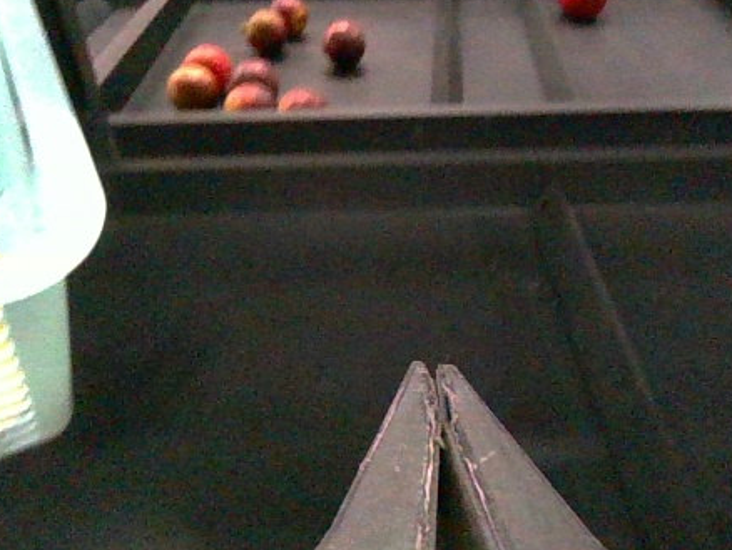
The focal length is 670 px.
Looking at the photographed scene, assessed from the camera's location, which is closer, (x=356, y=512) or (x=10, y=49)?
(x=356, y=512)

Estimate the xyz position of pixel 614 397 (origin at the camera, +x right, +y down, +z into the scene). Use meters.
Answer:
(0.211, 0.103, 0.565)

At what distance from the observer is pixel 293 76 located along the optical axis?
1.12 m

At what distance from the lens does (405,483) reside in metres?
0.07

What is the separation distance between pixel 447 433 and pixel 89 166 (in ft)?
0.75

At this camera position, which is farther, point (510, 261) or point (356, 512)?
point (510, 261)

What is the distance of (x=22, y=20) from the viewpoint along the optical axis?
1.057 ft

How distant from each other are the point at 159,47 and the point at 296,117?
0.51 meters

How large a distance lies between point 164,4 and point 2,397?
1.17m

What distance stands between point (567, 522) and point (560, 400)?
55.3 cm

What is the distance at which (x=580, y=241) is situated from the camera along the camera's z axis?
2.324 feet

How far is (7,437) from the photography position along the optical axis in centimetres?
35.8

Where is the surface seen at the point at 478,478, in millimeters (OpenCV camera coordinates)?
(13, 23, 76)

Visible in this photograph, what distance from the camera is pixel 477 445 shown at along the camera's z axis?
0.08 meters

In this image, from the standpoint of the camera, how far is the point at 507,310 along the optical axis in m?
0.69

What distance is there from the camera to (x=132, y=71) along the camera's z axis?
111.3 cm

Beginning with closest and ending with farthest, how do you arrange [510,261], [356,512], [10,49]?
[356,512] → [10,49] → [510,261]

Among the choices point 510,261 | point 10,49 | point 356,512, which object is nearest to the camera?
point 356,512

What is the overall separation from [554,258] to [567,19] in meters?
0.77

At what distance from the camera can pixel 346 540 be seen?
6.8cm

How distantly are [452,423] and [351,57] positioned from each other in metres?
1.12

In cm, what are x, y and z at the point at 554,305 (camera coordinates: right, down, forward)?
(19.7, 3.1, 69.5)
